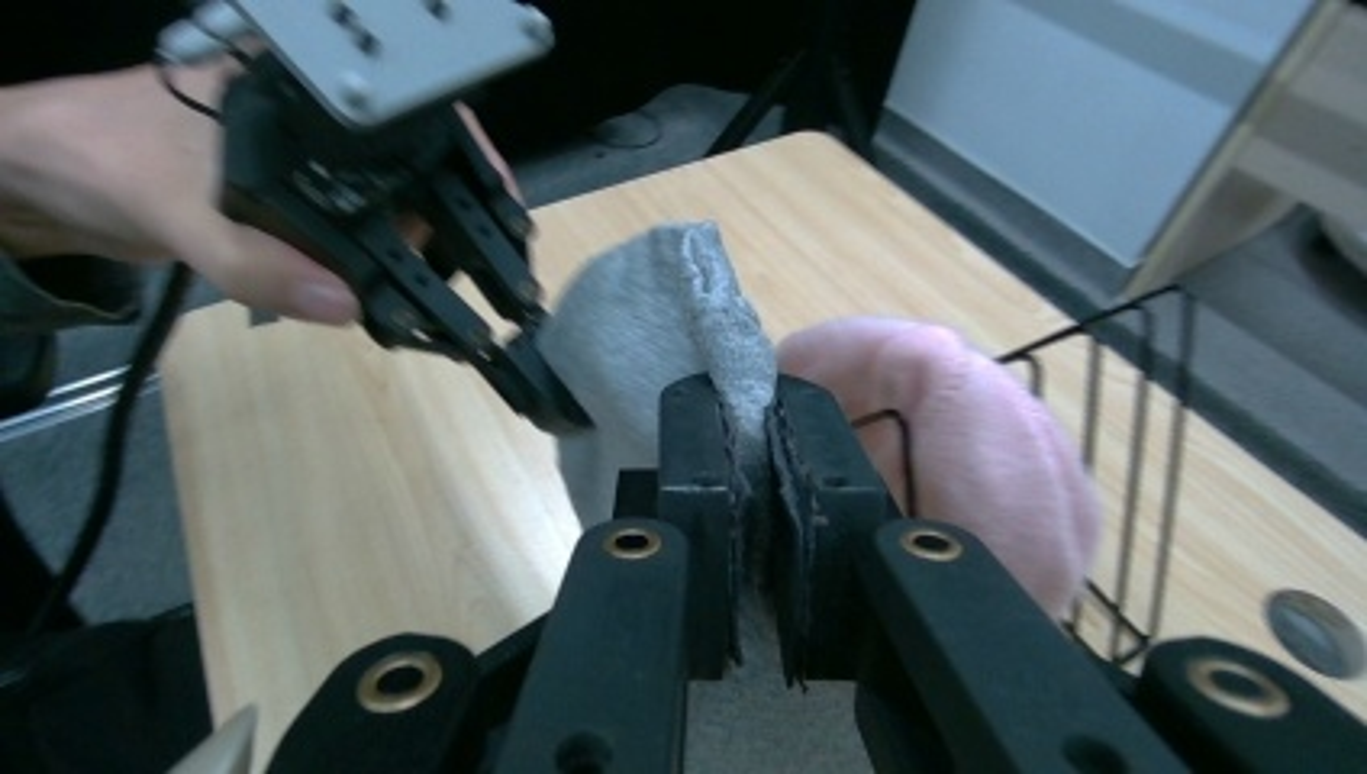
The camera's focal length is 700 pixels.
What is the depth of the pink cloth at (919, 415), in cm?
23.9
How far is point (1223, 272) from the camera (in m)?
1.510
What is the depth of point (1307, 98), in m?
1.097
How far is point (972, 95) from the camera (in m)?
1.564
